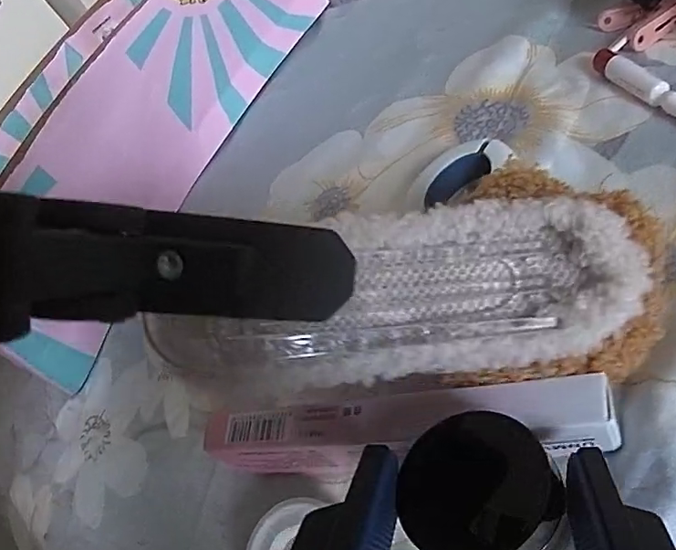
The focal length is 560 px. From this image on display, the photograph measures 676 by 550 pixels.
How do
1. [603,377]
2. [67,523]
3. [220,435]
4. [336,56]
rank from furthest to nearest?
1. [336,56]
2. [67,523]
3. [220,435]
4. [603,377]

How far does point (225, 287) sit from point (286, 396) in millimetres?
65

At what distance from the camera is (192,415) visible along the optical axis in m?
0.211

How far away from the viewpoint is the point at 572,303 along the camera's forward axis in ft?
0.365

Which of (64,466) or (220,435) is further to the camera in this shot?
(64,466)

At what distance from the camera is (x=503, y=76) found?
226 millimetres

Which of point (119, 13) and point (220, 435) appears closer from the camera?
point (220, 435)

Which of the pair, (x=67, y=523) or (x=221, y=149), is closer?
(x=67, y=523)

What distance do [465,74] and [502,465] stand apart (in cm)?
18.9

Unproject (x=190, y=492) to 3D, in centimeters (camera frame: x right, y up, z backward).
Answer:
(-5.8, -7.8, -19.3)

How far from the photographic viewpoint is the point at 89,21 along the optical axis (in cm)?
39.4

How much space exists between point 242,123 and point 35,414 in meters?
0.207

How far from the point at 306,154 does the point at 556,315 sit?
0.580ft

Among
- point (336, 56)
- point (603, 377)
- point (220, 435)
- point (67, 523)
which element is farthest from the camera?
point (336, 56)

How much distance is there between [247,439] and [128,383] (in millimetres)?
119

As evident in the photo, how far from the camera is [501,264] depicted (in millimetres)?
116

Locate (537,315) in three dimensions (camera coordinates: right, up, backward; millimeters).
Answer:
(42, -9, -114)

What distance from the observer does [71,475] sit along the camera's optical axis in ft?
0.787

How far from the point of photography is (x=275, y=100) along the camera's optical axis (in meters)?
0.316

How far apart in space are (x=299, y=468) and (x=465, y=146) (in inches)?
4.79

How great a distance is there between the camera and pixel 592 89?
7.71 inches

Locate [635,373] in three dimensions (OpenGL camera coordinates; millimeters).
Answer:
(75, -25, -127)

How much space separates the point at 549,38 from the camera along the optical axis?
0.741 feet
